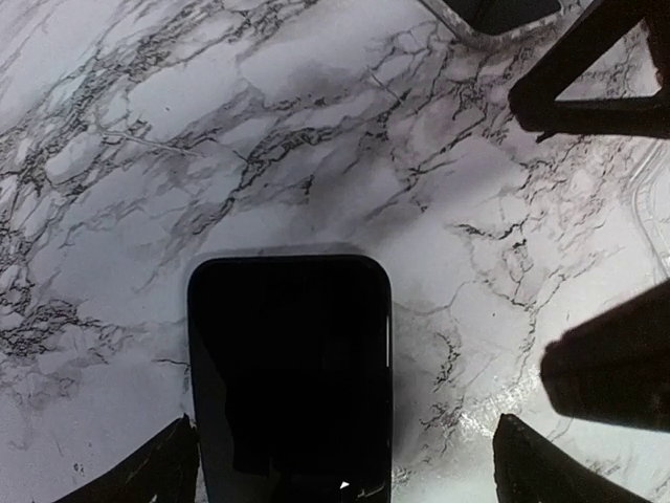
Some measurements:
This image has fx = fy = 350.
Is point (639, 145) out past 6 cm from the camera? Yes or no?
Yes.
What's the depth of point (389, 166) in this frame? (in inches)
It's 5.1 in away.
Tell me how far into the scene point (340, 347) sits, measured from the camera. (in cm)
11.6 cm, roughly.
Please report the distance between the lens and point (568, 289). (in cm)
About 12.4 cm.
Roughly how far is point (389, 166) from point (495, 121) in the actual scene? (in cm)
Around 5.2 cm, point to point.
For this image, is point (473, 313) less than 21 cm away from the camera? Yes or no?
Yes.
